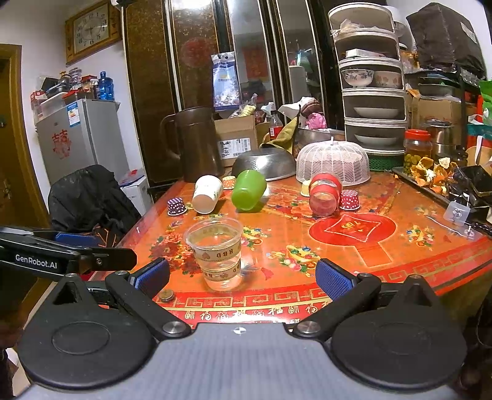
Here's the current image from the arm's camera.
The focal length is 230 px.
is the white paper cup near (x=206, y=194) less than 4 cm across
No.
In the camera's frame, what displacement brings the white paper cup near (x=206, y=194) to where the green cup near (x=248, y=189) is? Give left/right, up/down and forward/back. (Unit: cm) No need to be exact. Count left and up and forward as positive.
(-9, 1, -1)
